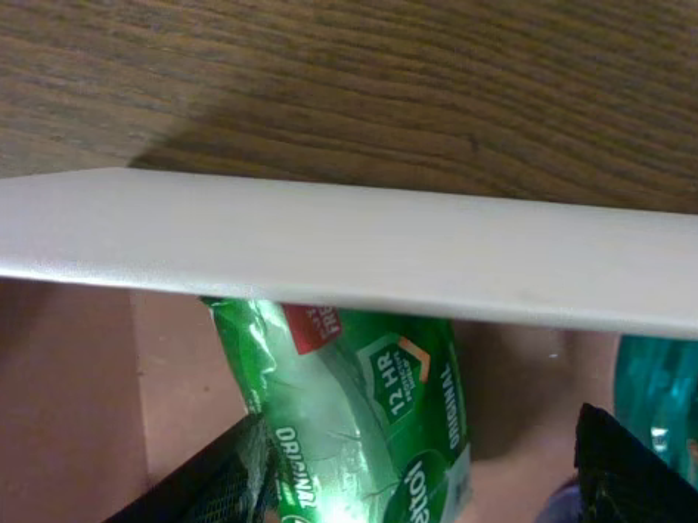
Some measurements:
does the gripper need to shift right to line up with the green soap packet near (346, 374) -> no
